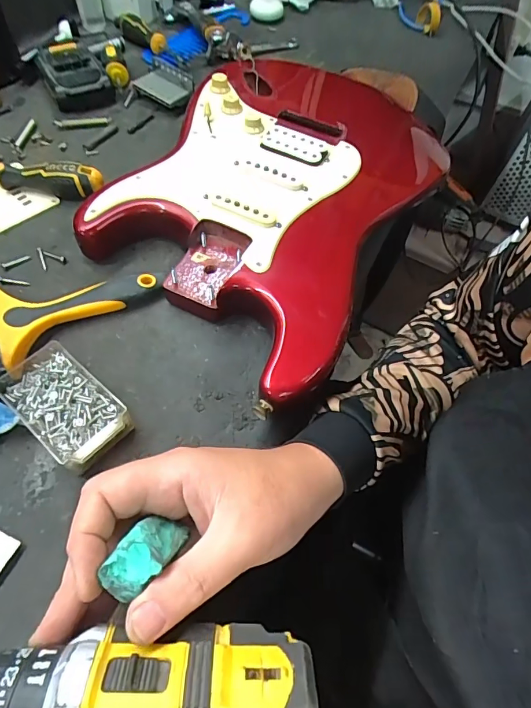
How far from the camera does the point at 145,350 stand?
36.4 cm

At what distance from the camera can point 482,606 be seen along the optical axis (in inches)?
10.48

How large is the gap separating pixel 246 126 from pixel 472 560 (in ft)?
1.492

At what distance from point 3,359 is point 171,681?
0.260 m

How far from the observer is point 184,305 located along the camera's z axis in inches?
14.77

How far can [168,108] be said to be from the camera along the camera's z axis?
1.796ft

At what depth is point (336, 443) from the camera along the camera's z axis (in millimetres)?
300

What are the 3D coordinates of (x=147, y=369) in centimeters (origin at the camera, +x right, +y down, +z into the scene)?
(-10.0, 1.3, 35.5)

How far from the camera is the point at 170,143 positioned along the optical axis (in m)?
0.562

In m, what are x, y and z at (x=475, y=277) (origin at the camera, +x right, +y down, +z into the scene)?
(0.182, -0.066, 0.363)

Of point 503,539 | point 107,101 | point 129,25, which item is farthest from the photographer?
point 129,25

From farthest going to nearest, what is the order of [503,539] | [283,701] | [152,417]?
[152,417] > [503,539] > [283,701]

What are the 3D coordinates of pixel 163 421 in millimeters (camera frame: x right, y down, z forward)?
(-81, 54, 331)

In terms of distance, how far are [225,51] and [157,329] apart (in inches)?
19.25

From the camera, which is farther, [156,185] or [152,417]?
[156,185]

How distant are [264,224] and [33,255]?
9.01 inches

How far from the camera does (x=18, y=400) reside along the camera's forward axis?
0.314 meters

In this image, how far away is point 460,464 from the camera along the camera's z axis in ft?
1.011

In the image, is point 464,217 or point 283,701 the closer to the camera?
point 283,701

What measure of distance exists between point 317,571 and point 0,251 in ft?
1.440

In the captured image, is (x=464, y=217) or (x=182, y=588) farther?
(x=464, y=217)

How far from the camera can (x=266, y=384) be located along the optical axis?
1.024 feet

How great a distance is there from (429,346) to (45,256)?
0.377 meters
